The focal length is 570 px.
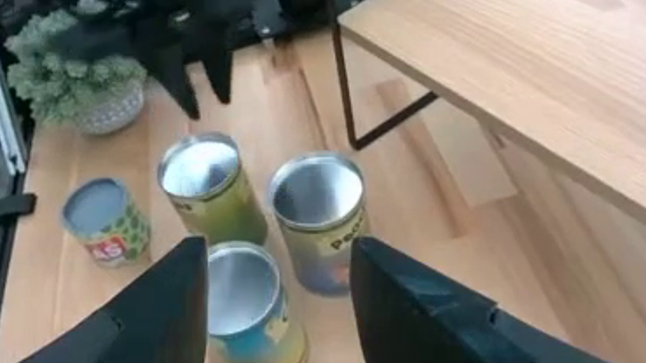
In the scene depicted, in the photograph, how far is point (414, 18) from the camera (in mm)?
429

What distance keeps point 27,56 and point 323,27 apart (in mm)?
343

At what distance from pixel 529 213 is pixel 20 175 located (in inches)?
20.80

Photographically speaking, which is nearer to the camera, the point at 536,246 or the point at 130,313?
the point at 130,313

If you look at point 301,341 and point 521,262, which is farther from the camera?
point 521,262

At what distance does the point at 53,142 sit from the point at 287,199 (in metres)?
0.380

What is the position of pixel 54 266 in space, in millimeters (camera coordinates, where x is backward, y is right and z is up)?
(-518, -259, -83)

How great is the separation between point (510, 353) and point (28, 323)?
51.7 centimetres

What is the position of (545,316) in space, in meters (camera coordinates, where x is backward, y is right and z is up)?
(-0.430, 0.153, -0.095)

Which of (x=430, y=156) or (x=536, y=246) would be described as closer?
(x=536, y=246)

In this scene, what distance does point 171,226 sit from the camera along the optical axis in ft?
1.740

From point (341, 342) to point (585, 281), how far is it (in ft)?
0.592

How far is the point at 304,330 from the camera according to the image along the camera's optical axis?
443 millimetres

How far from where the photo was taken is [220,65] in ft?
1.416

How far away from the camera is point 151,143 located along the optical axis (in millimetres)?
607

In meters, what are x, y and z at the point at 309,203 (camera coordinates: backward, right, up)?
(-0.401, -0.011, -0.015)

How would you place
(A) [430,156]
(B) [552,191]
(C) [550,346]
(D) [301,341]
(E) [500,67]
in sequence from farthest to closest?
(A) [430,156]
(B) [552,191]
(D) [301,341]
(E) [500,67]
(C) [550,346]

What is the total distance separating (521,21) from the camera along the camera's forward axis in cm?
40.6

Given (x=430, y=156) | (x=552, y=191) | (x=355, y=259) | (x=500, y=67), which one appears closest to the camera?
(x=355, y=259)

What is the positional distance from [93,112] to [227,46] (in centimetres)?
23.4

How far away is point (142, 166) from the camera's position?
1.926 ft

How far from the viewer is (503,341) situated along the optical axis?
7.0 centimetres

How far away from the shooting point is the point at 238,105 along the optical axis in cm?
62.3
